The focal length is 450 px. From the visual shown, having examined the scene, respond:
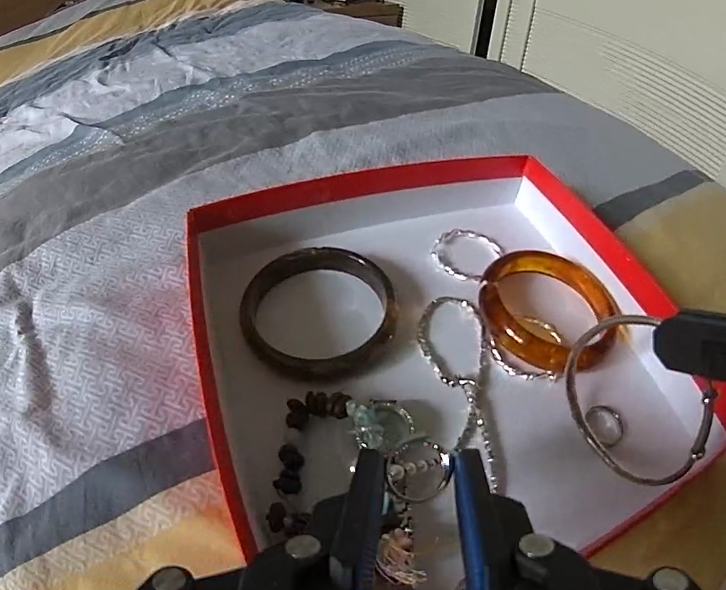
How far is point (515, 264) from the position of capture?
0.744 feet

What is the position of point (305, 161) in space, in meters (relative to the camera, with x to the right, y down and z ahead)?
(-0.042, -0.095, 0.305)

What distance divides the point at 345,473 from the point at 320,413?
0.088 feet

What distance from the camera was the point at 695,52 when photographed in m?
0.709

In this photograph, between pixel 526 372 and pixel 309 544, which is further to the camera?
pixel 526 372

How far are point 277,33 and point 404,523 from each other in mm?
779

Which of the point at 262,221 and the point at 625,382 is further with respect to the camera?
the point at 262,221

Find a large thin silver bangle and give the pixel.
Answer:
(637,398)

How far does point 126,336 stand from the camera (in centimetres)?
19.9

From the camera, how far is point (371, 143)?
0.323 m

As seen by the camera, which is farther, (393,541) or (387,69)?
(387,69)

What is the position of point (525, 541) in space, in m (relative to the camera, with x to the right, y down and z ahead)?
(0.030, 0.046, 0.070)

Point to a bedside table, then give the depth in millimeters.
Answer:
[366, 8], 1433 millimeters

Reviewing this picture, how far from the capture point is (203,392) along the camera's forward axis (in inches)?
5.56

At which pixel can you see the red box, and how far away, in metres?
(355,186), 0.235 metres

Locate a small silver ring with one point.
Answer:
(420, 468)

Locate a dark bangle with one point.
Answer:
(317, 313)

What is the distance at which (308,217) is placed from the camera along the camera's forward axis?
0.776 ft

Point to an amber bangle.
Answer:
(547,311)

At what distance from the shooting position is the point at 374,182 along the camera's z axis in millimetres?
238

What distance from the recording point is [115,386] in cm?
17.9

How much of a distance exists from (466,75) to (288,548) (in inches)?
20.78

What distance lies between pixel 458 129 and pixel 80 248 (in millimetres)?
296
